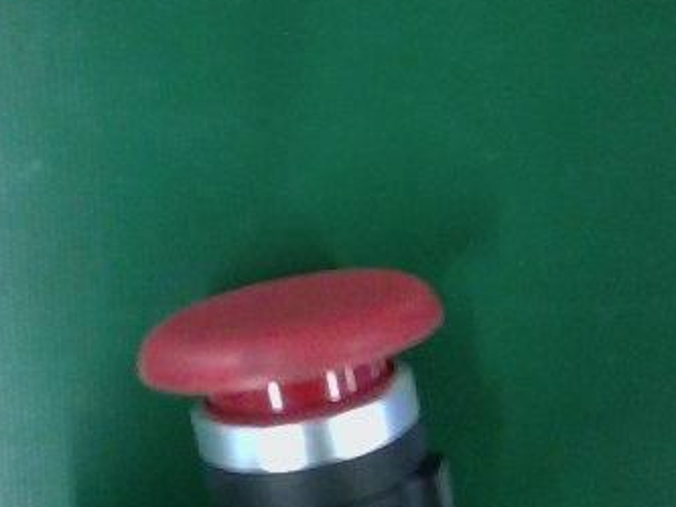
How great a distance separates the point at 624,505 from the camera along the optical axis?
0.497 ft

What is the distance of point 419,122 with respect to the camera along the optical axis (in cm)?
14.2

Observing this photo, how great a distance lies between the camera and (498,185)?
145mm

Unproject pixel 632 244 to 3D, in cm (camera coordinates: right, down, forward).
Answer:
(4.4, -0.1, 14.8)

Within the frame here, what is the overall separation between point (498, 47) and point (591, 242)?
0.032 metres

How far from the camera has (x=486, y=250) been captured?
14.6cm

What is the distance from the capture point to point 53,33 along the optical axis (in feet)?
0.442

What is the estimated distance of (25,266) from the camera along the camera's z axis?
13.9 cm

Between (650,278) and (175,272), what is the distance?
72 mm

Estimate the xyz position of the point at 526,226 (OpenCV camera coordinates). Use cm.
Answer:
(2.8, -0.4, 14.6)

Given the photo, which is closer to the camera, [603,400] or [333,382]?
[333,382]

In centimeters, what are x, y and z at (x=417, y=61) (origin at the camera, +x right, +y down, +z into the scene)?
(1.1, -2.7, 14.0)

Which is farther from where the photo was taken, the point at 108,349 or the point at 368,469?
the point at 108,349

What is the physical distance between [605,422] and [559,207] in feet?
0.113

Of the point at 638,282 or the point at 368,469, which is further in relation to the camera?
the point at 638,282

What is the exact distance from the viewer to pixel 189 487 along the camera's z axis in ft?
0.471

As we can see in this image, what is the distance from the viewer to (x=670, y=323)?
150 mm

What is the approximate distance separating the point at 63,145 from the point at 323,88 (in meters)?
0.039

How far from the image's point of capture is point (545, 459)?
15.0cm
